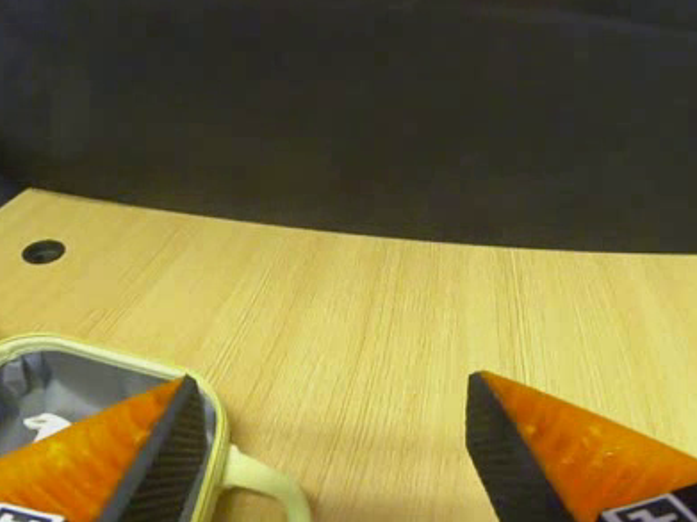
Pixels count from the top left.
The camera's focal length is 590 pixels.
The distance between the lens and the point at (x=184, y=79) is 19.8 in.
Measured from the camera, the point at (x=227, y=241) is 25.1 in away.
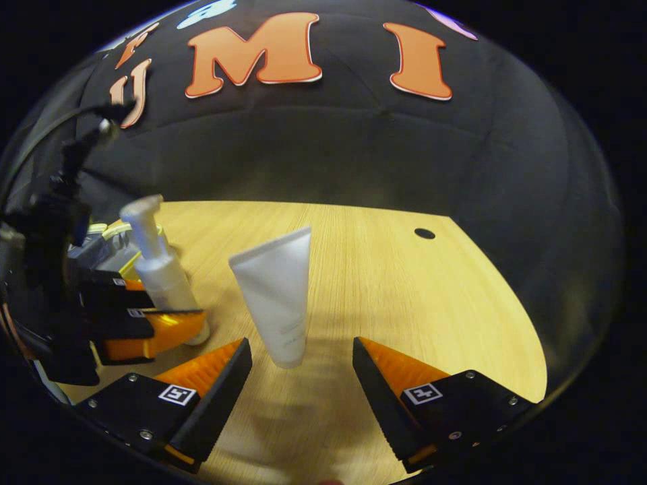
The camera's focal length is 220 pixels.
The distance between the lens and the point at (x=254, y=199) is 24.2 in.
Measured from the camera, the point at (x=182, y=219) is 20.4 in away.
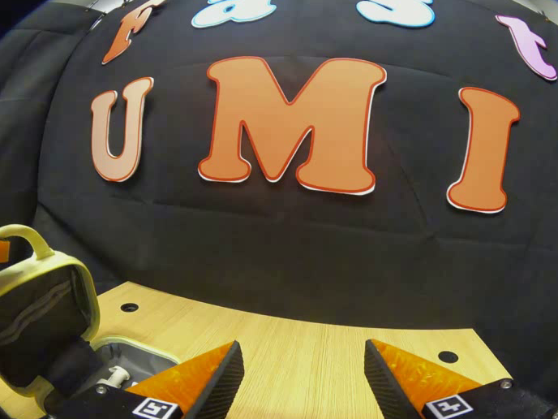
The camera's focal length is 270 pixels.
The distance between the lens and the point at (x=291, y=183) is 18.9 in.
Measured from the camera, the point at (x=422, y=200) is 17.0 in away.
